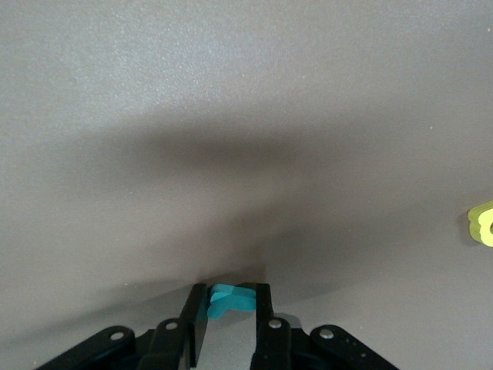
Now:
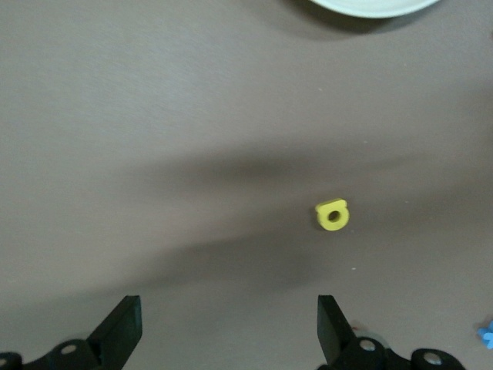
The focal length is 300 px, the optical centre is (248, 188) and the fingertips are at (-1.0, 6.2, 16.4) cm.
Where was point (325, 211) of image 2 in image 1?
[486, 220]
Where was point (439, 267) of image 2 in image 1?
out of view
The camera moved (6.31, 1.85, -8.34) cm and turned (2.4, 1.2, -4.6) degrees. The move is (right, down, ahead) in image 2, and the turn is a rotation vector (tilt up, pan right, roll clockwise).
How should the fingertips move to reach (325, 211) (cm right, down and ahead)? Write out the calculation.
In image 1: (486, 220)
Lens distortion: small
With the camera's turn undone = (486, 220) rotated by (-2.4, -1.2, 4.6) degrees = (474, 251)
Parallax in x = 474 - 325 = 149 px
Pixels from centre = 474 - 248 = 226 px
Depth = (focal length × move right - pixels from centre × move ahead) / parallax = (300 × 6.31 - 226 × (-8.34)) / 149 = (1893 - (-1884.84)) / 149 = 3777.84 / 149 = 25.4 cm
Right of the camera = (x - centre x) × depth / focal length = (325 - 248) × 25.4 / 300 = 6.5 cm
Down from the camera = (y - centre y) × depth / focal length = (211 - 188) × 25.4 / 300 = 1.9 cm
From the fingertips = (right, down, depth) - fingertips = (6.5, 1.9, 25.4) - (-1.0, 6.2, 16.4) = (7.5, -4.3, 9.0) cm
Would the fingertips close on that exact spot? no
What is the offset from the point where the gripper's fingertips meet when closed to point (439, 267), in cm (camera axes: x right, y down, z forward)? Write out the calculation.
In image 1: out of view, so can't triangulate
Depth ≈ 28.6 cm
Right of the camera ≈ 18.4 cm
Down from the camera ≈ 7.7 cm
From the fingertips = (right, down, depth) - fingertips = (18.4, 7.7, 28.6) - (-1.0, 6.2, 16.4) = (19.4, 1.5, 12.2) cm
Would the fingertips close on that exact spot? no
